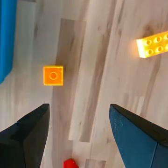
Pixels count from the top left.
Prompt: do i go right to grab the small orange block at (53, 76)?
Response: No.

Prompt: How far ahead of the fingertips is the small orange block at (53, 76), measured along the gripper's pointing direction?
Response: 15.3 centimetres.

